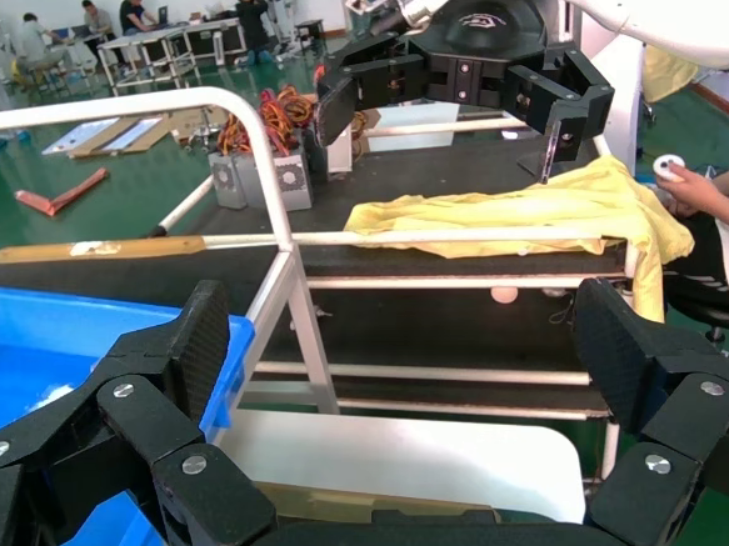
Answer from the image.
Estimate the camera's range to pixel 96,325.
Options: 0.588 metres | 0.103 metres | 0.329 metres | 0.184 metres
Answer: 0.588 metres
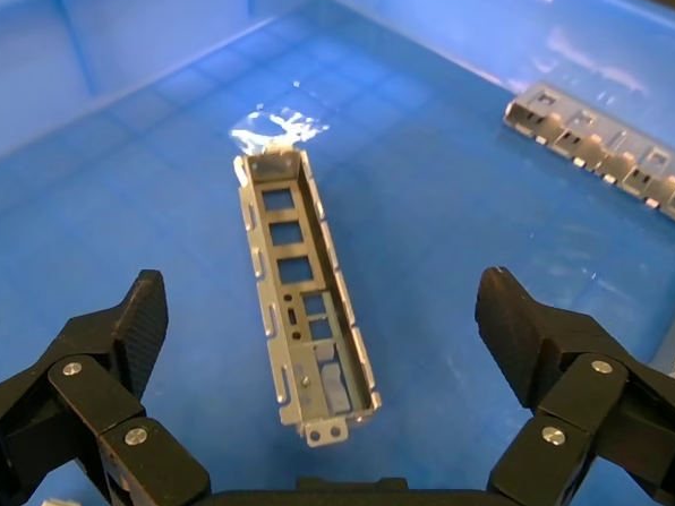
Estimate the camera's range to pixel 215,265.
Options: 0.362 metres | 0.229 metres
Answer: 0.229 metres
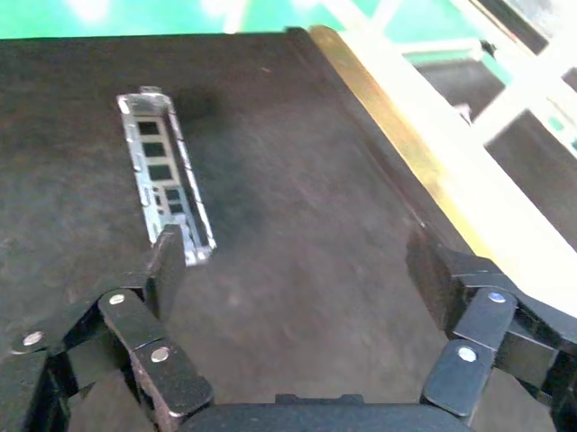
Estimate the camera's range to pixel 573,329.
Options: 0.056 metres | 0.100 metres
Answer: 0.100 metres
